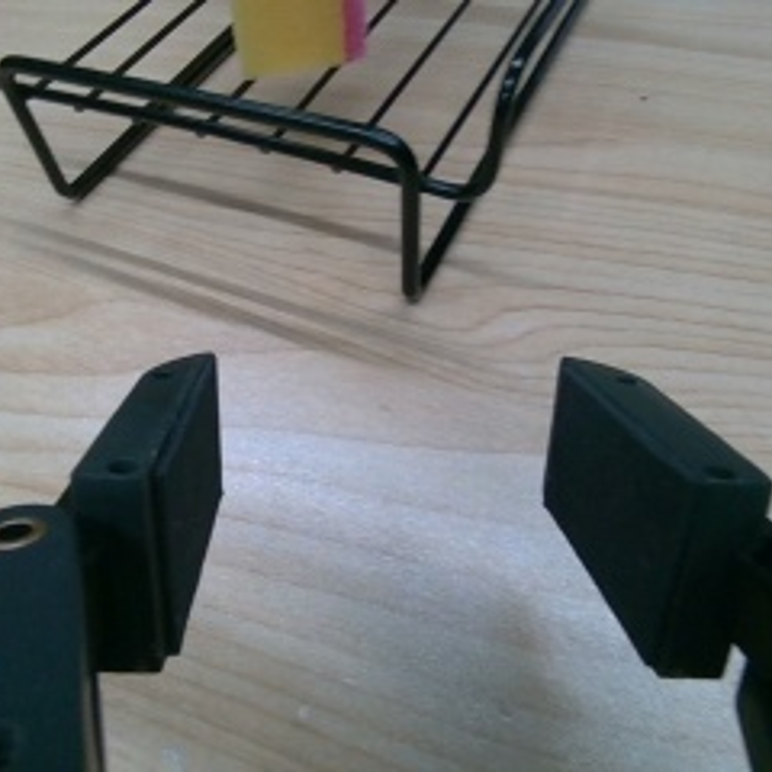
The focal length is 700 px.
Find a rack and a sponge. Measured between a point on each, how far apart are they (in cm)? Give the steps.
Rack: at (284, 127), depth ≈ 13.9 cm
Sponge: at (297, 36), depth ≈ 15.9 cm
Difference across the image ≈ 2.8 cm
Depth difference = 15.9 − 13.9 = 2.0 cm
Distance = √(difference across the image² + depth difference²) = √(2.8² + 2.0²) = 3.4 cm
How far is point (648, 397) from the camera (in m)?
0.088
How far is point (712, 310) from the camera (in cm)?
15.7
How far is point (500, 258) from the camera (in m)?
0.173
